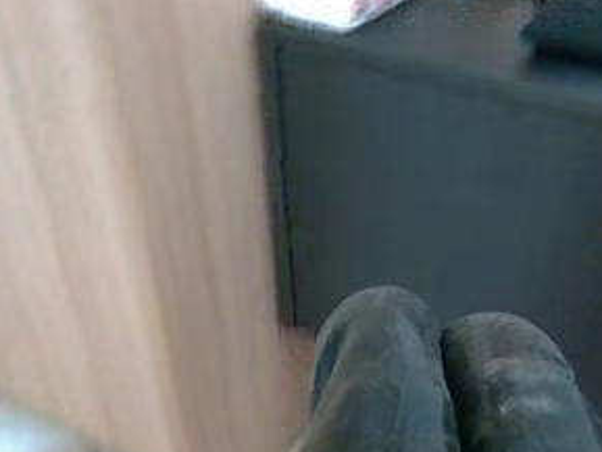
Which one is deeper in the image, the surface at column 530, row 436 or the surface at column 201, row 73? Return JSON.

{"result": "surface at column 201, row 73"}

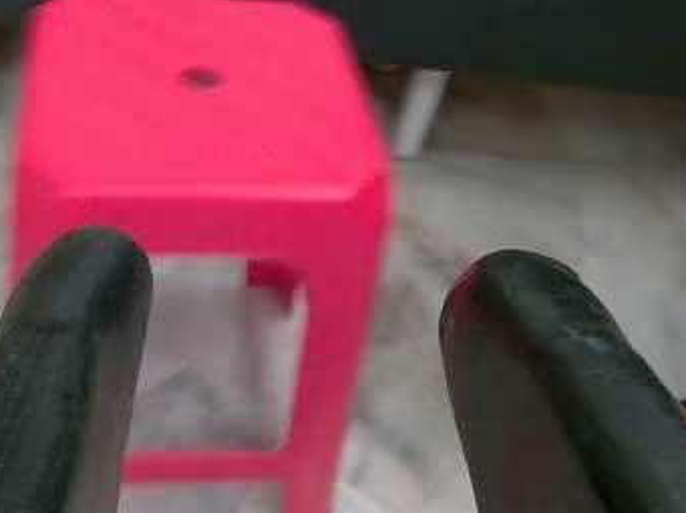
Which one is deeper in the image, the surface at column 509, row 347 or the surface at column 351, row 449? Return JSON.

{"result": "surface at column 351, row 449"}

